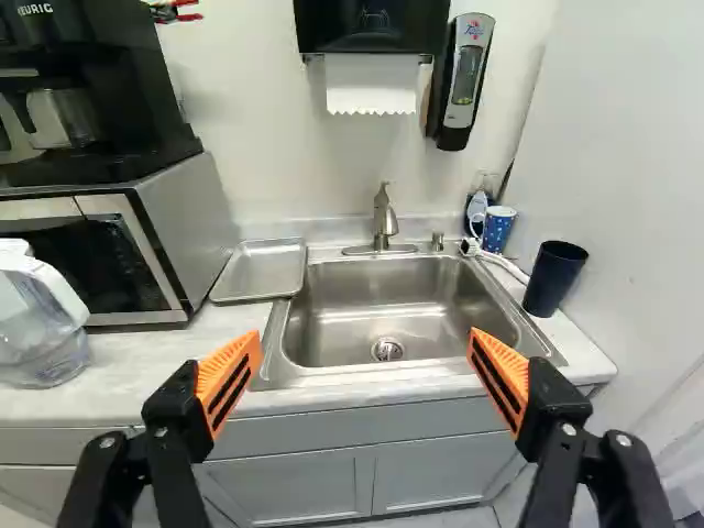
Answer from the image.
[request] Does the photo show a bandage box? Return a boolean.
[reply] false
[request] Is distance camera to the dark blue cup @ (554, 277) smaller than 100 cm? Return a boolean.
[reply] true
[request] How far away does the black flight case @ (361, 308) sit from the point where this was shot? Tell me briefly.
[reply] I can't tell, because I don't see any black flight case.
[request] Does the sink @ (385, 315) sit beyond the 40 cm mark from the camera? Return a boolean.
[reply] true
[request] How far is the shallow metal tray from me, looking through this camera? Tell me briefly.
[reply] The shallow metal tray sits about 79.2 cm away.
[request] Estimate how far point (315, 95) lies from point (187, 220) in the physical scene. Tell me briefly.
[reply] 47.6 cm
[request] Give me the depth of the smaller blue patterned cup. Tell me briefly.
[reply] Close to 80.7 cm.
